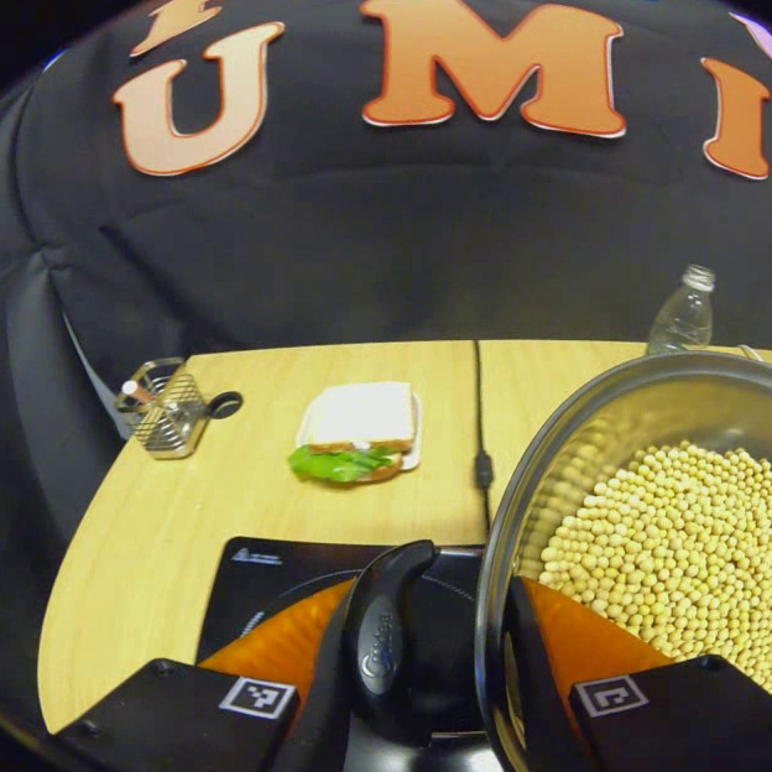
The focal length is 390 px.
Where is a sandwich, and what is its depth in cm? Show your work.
Location: (358, 431)
Endpoints: (300, 433), (415, 433)
Span in the image = 415 - 300 = 115 px
True span ≈ 11.7 cm
Depth = focal length * true span / span in the image = 390 * 11.7 / 115 = 39.7 cm
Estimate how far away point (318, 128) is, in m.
0.350
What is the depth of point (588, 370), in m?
0.522
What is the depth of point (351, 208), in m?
0.451
